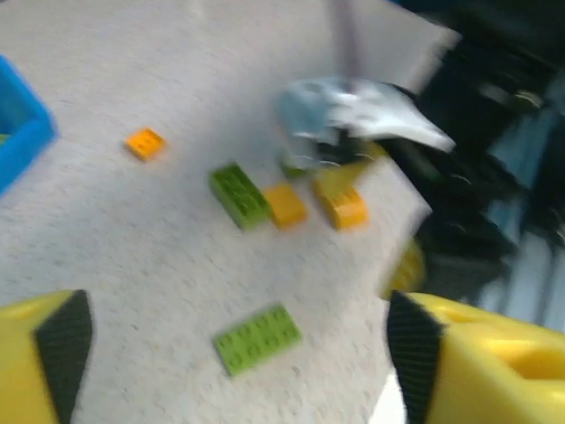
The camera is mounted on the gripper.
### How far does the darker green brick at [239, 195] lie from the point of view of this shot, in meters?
Roughly 0.417 m from the viewpoint.

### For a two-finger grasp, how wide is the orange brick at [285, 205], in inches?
Somewhere near 1.2 in.

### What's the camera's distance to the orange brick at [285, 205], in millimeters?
419 mm or so.

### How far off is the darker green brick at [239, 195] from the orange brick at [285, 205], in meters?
Close to 0.045 m.

